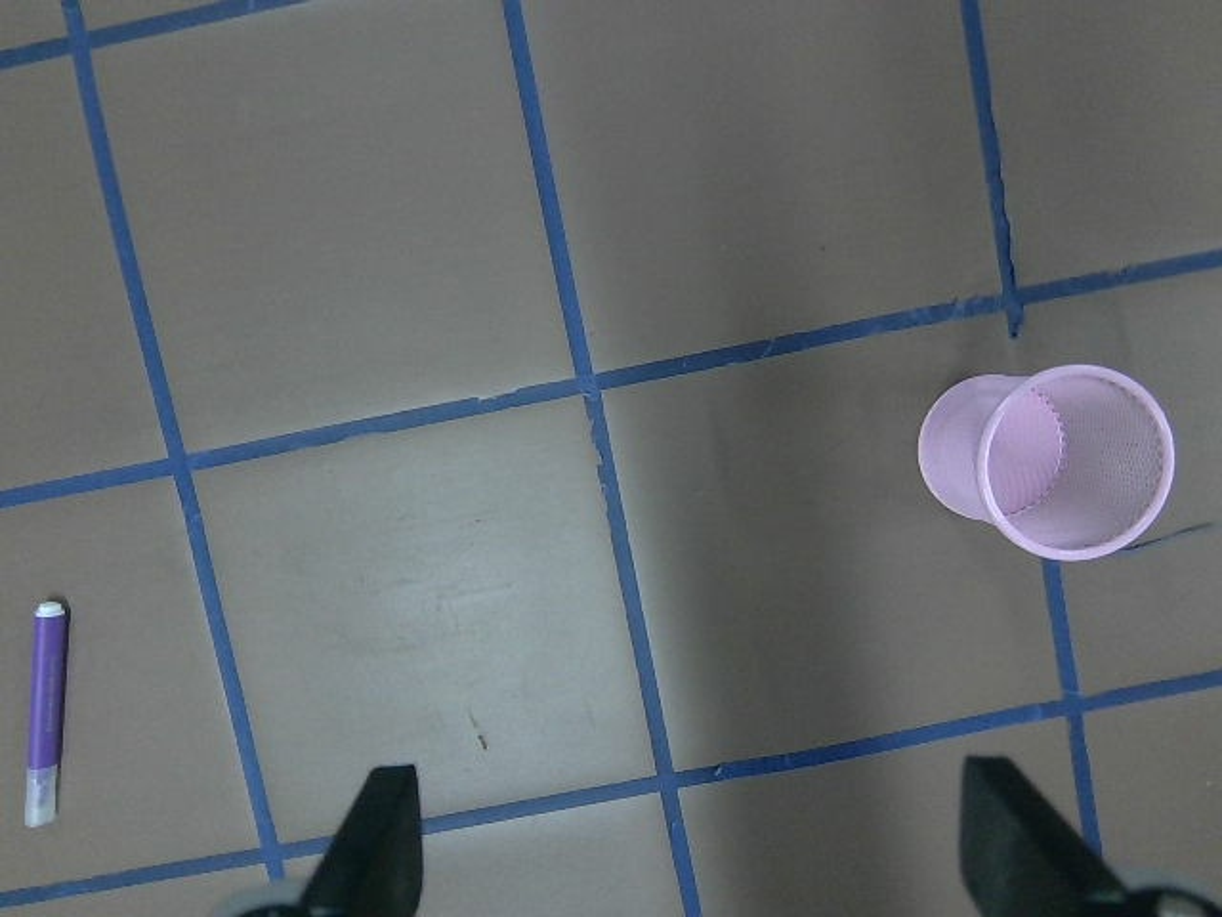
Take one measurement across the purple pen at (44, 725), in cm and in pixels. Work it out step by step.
True size ≈ 13.6 cm
Opposite edges: (40, 824), (51, 603)
Apparent size = √((51 - 40)² + (824 - 603)²) = 221 px
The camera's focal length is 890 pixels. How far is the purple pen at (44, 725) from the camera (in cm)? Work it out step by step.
Depth = focal length × true size / apparent size = 890 × 13.6 / 221 = 54.8 cm
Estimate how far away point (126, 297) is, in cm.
50.2
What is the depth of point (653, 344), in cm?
50.1
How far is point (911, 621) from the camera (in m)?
0.51
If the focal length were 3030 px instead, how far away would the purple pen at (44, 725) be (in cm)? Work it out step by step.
Depth = focal length × true size / apparent size = 3030 × 13.6 / 221 = 186.5 cm
